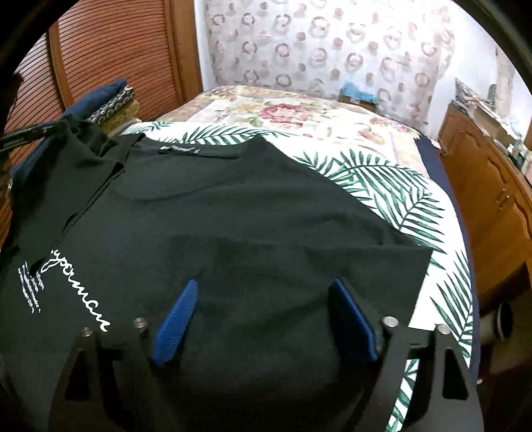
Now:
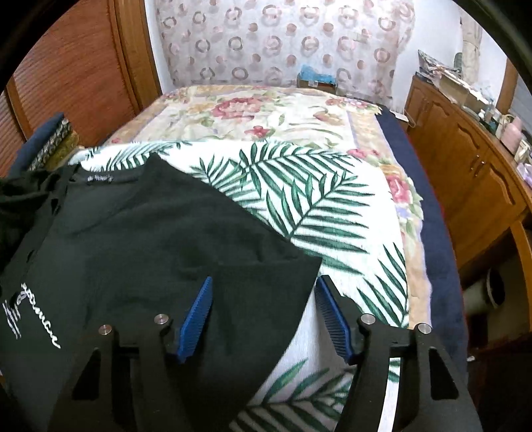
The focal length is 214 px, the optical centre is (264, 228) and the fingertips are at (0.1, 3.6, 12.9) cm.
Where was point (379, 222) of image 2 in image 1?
[451, 232]
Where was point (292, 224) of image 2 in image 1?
[397, 223]
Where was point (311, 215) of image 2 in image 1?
[408, 218]
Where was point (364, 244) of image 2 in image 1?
[444, 247]
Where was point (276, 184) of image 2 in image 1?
[378, 188]
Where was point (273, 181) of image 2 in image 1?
[376, 185]
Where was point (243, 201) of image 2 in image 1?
[356, 197]
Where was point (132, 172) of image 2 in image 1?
[229, 149]
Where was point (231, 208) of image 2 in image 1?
[353, 201]
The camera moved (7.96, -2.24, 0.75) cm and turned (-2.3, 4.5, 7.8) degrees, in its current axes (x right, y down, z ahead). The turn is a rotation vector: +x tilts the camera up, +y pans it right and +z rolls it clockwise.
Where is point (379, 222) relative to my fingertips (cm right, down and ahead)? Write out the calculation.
Same point in image 1: (451, 232)
Lens distortion: too large to triangulate
Estimated depth ≈ 15.9 cm
Right of the camera ≈ 9.6 cm
Down from the camera ≈ -0.5 cm
From the fingertips = (right, down, depth) - fingertips = (9.6, -0.5, 15.9) - (0.1, 3.6, 12.9) = (9.5, -4.1, 3.0) cm
Between the fingers? no
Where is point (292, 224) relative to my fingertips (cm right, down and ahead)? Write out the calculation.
Same point in image 1: (397, 223)
Lens distortion: too large to triangulate
Estimated depth ≈ 15.9 cm
Right of the camera = (x - centre x) × depth / focal length = (292 - 264) × 15.9 / 214 = 2.1 cm
Down from the camera = (y - centre y) × depth / focal length = (224 - 228) × 15.9 / 214 = -0.3 cm
From the fingertips = (right, down, depth) - fingertips = (2.1, -0.3, 15.9) - (0.1, 3.6, 12.9) = (2.0, -3.9, 3.0) cm
Between the fingers? no
